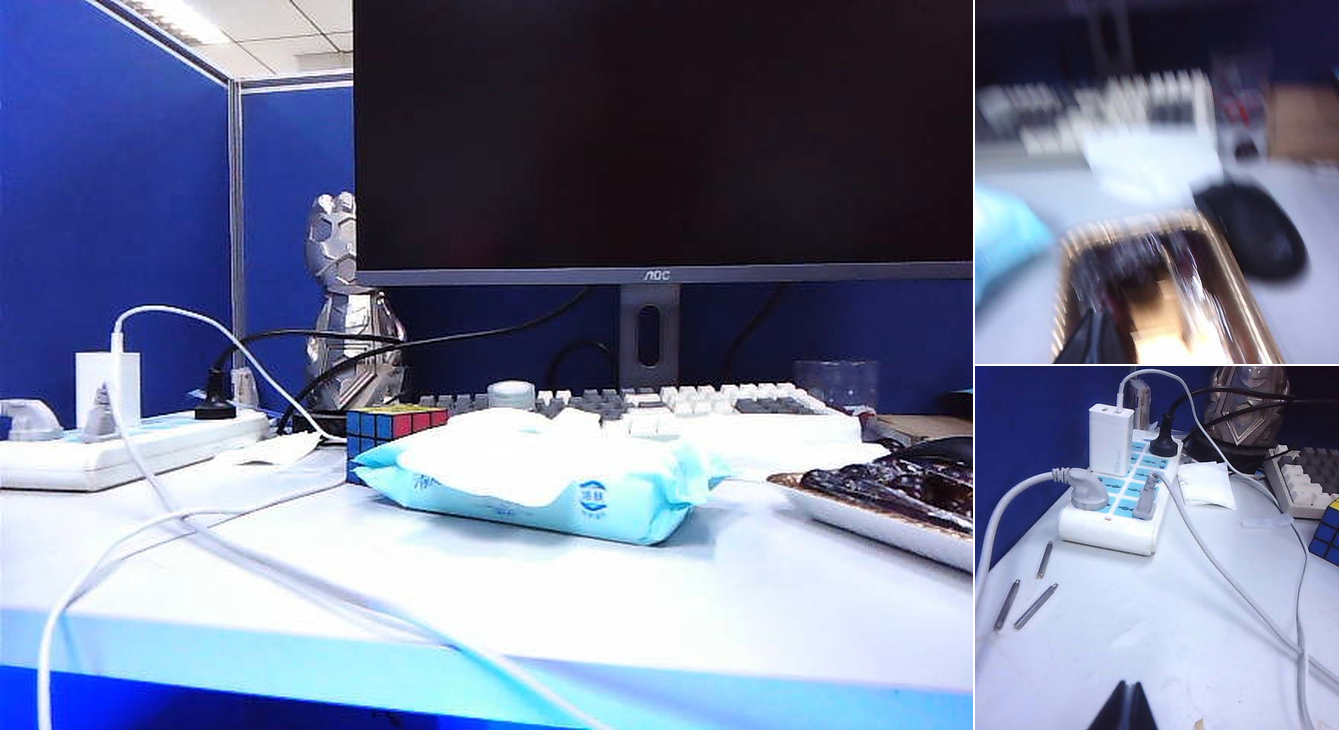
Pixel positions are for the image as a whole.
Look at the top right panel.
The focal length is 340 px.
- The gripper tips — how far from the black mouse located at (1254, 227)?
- approx. 206 mm
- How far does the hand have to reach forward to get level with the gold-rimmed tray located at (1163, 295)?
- approx. 120 mm
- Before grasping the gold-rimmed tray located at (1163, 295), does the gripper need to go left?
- nope
